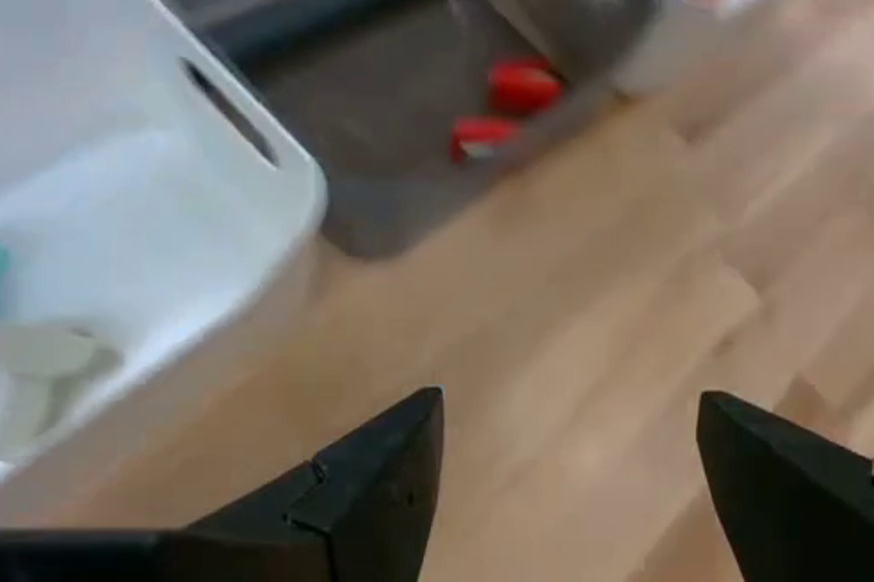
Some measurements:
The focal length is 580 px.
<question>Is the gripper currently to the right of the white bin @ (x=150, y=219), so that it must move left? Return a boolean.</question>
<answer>True</answer>
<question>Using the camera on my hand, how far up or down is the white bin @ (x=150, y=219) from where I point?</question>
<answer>Up 1.2 centimetres.</answer>
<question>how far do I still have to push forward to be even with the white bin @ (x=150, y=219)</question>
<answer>About 16.4 centimetres.</answer>
